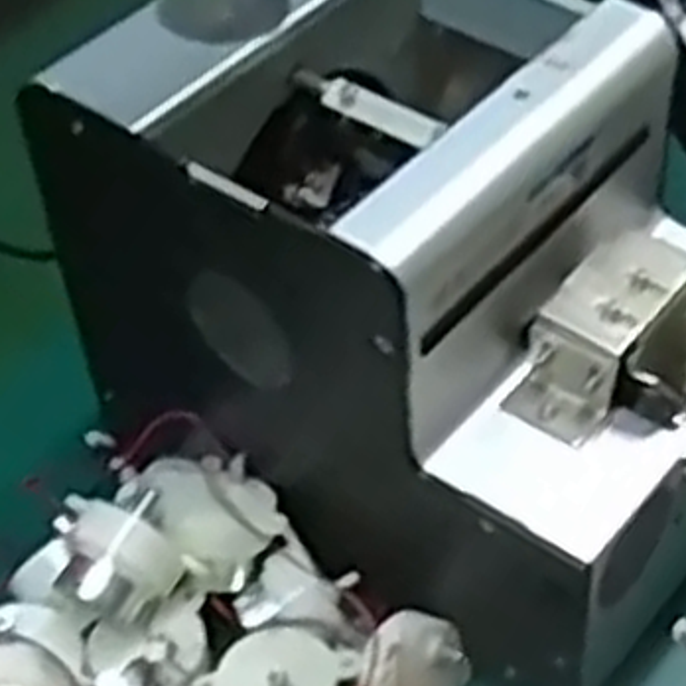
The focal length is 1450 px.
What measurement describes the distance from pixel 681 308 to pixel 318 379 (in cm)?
10.0

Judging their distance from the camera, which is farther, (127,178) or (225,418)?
(225,418)

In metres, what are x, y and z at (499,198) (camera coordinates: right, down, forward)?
(0.038, -0.035, 0.354)

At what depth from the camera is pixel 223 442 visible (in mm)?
428

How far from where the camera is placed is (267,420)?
40.6 cm

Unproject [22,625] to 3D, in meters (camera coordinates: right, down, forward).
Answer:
(-0.086, 0.077, 0.398)

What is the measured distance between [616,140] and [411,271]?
8.4cm

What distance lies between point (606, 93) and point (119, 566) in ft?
0.587

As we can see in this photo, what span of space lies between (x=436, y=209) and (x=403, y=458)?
0.066 metres

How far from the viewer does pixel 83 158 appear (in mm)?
383

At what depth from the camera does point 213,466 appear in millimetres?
434

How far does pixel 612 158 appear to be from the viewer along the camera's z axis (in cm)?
38.2

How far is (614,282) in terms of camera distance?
14.96 inches

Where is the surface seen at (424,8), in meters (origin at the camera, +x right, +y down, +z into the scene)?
(0.025, -0.098, 0.437)

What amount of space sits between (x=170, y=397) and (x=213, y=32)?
10.4 centimetres

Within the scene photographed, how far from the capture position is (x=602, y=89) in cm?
37.8

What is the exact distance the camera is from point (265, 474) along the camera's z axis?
1.389 feet

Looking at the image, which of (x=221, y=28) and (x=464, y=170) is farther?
(x=221, y=28)

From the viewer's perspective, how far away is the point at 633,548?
37.1 cm

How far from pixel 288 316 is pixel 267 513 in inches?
2.81
